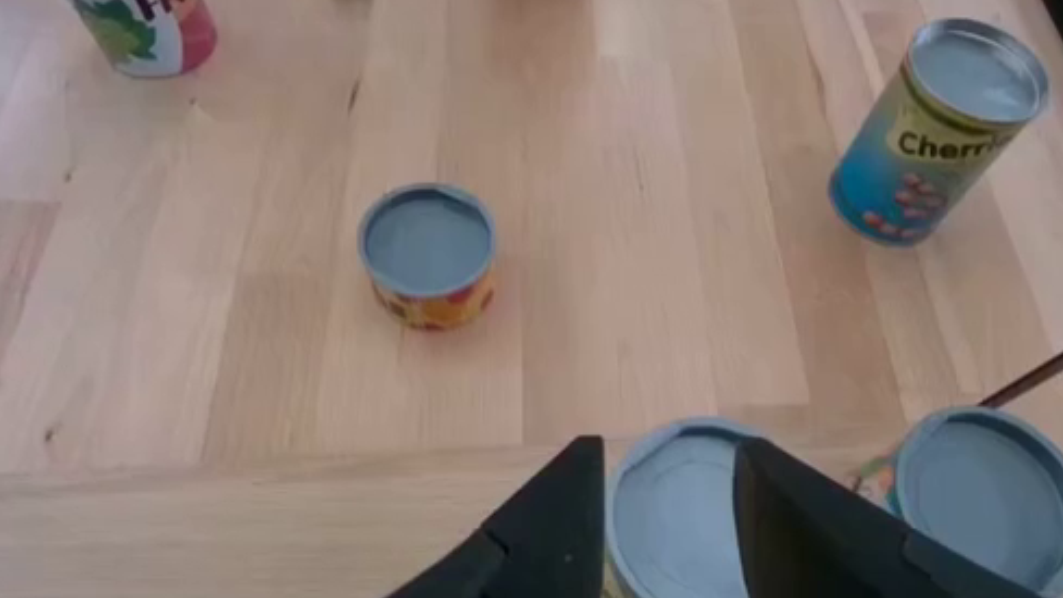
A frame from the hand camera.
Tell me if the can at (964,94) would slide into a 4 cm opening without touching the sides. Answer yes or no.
No.

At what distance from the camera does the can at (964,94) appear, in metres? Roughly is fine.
0.32 m.

